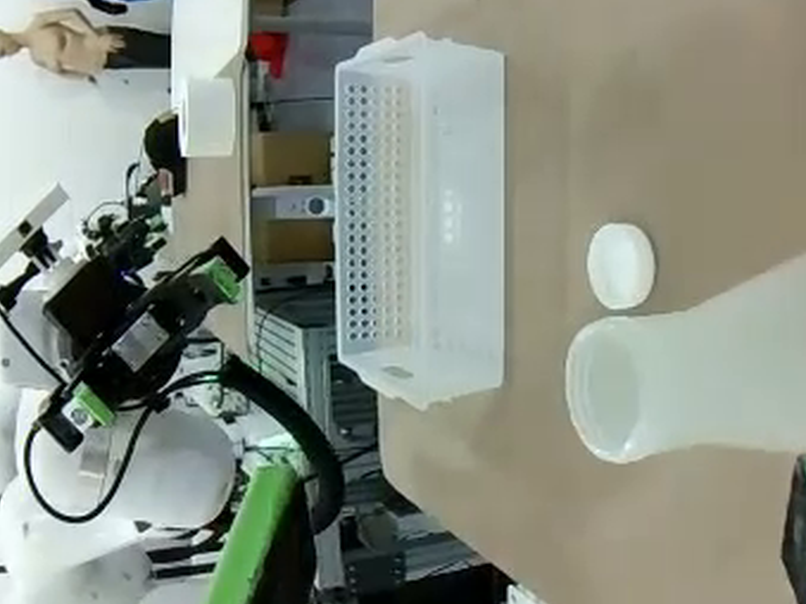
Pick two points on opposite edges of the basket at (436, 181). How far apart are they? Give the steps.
Actual size ≈ 28.1 cm
Edge pixels: (419, 34), (419, 407)
Size in pixels = 407 - 34 = 373 px
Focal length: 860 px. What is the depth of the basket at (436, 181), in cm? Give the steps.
Depth = focal length · actual size / size in pixels = 860 · 28.1 / 373 = 64.8 cm
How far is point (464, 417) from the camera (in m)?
0.74
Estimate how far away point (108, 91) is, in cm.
373.4
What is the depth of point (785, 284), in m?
0.31
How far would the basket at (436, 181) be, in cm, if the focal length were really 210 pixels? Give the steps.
Depth = focal length · actual size / size in pixels = 210 · 28.1 / 373 = 15.8 cm
